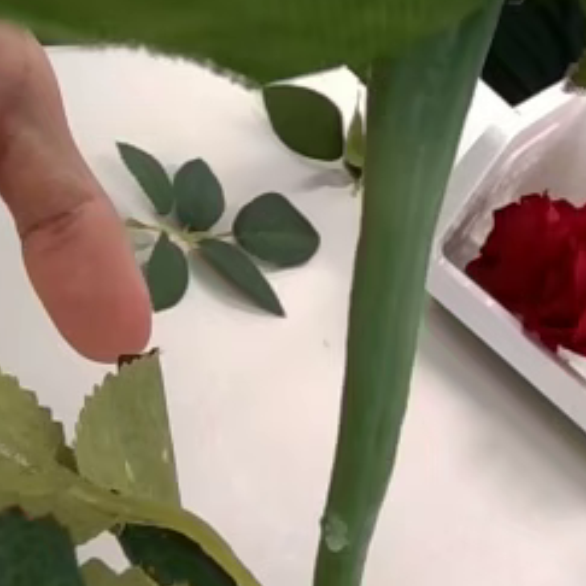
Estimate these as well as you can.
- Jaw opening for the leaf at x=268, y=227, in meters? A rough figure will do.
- Looks like 0.05 m.
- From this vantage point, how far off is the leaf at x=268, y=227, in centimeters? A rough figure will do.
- 55 cm from the camera.
